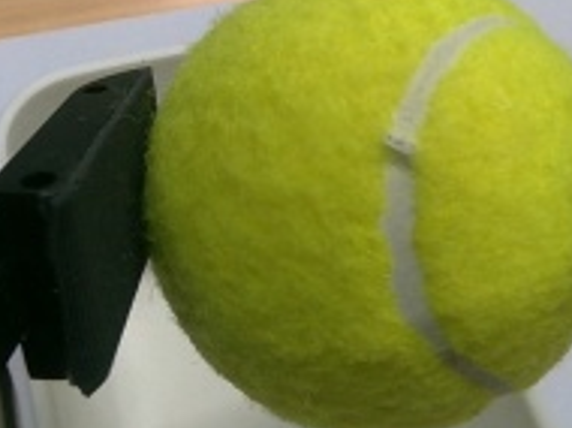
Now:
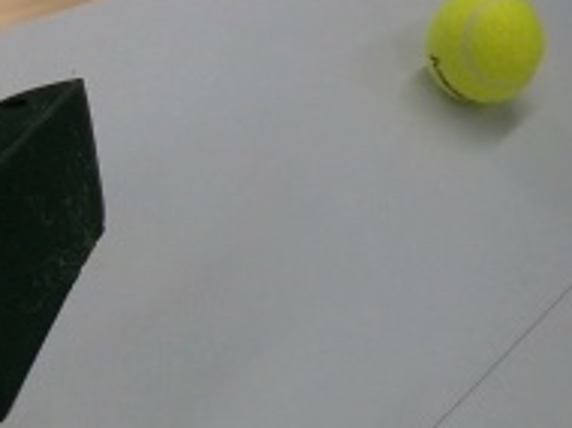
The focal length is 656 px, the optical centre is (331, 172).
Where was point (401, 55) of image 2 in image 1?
out of view
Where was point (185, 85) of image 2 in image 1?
out of view
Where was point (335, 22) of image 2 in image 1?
out of view
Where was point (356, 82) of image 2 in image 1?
out of view
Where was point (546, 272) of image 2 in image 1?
out of view
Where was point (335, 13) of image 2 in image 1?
out of view
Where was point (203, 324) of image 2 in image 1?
out of view
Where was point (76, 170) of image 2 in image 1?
on the gripper
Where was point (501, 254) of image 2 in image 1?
out of view
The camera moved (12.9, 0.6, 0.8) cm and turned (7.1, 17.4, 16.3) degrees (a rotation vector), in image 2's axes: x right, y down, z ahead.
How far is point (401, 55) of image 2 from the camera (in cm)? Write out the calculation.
Match in image 1: out of view, so can't triangulate
Estimated depth: about 41.1 cm
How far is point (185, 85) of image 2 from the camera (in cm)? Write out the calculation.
Match in image 1: out of view, so can't triangulate
Estimated depth: about 35.6 cm
